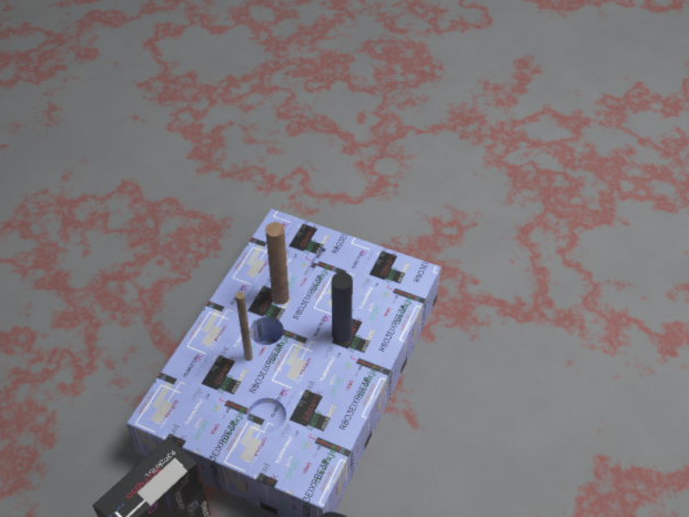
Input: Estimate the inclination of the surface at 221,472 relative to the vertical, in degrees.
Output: 0
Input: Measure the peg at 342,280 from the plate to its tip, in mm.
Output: 55
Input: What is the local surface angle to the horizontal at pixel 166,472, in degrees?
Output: 0
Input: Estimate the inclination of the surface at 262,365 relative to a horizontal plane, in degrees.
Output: 0
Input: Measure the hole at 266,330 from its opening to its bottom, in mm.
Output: 25
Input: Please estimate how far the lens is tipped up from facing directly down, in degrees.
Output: 39
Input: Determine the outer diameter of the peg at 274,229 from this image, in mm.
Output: 11
